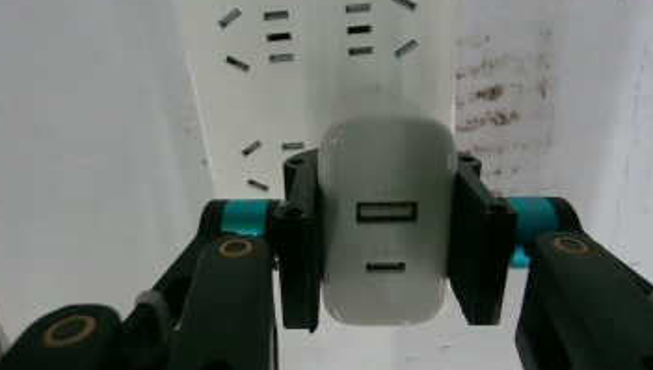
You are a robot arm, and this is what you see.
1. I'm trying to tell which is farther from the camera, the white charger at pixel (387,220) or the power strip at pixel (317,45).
power strip
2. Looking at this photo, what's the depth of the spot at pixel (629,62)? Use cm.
15.3
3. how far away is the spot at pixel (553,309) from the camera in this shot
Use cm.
6.4
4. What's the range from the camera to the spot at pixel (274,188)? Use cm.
14.5
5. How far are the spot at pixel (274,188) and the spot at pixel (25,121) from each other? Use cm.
11.1
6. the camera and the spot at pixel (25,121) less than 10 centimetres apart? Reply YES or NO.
NO
